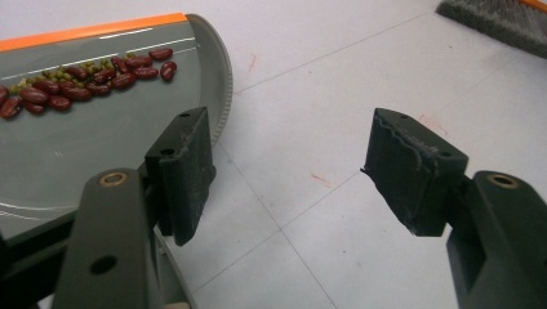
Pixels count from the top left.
Tell me the distance between the camera and the dustpan located at (78, 135). Answer in millimeters. I'd say 155 mm.
Tell me the distance between the camera and the point at (79, 116). Answer in millimeters. I'd say 161 mm.
Tell me the distance between the camera and the point at (396, 281). Answer in millimeters. I'd say 154 mm.
Tell me the distance between the camera and the point at (79, 139). Answer in millimeters. I'd say 154 mm.
Tell me the distance between the camera and the point at (101, 36). Answer in millimeters. I'd say 187 mm.
